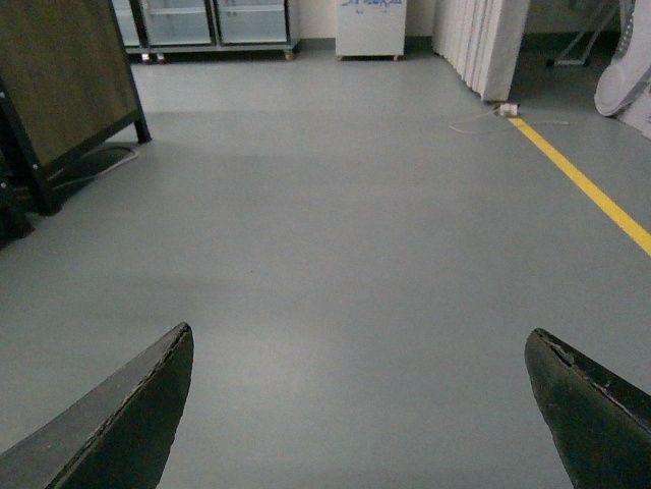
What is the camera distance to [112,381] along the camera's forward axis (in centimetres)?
7.5

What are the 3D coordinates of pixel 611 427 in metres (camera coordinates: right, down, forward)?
(0.052, 0.032, 0.073)

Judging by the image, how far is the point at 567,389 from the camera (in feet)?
0.274

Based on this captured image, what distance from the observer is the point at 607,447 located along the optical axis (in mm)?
74

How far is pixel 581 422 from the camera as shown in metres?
0.080

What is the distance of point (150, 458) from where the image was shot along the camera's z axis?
7.9 cm

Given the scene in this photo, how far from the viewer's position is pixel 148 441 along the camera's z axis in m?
0.078

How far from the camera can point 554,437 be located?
3.47 inches

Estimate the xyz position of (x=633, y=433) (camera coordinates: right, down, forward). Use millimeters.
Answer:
(52, 31, 69)

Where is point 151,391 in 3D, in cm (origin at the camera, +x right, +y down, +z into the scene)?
(-3.4, 2.7, 7.8)

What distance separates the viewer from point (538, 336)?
9.4cm

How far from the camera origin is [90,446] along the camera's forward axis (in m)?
0.062
